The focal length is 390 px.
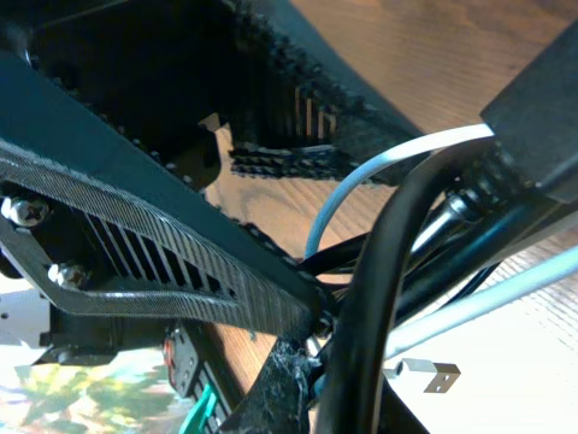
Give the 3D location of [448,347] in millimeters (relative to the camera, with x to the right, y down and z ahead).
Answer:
(99, 81, 236)

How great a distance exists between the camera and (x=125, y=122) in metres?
0.112

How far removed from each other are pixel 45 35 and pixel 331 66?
6.8cm

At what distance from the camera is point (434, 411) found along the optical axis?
24.0 cm

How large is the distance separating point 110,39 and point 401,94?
0.224 meters

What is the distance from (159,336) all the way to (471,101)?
16.88 inches

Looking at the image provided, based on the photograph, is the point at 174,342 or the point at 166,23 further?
the point at 174,342

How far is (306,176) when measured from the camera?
0.426 ft

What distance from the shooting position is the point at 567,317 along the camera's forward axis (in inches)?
7.37

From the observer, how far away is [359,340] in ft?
0.183

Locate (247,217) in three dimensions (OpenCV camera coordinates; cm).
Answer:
(-4.4, 0.1, 42.9)

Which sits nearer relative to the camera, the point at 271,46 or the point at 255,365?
the point at 271,46

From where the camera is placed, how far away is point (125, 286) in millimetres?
99

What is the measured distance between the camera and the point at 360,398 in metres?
0.053

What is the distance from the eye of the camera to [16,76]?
80 mm

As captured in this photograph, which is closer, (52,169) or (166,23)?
(52,169)

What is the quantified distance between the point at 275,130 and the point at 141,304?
64 millimetres

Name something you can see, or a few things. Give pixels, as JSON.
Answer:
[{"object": "cables", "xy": [394, 261]}, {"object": "small metal plug", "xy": [430, 376]}]
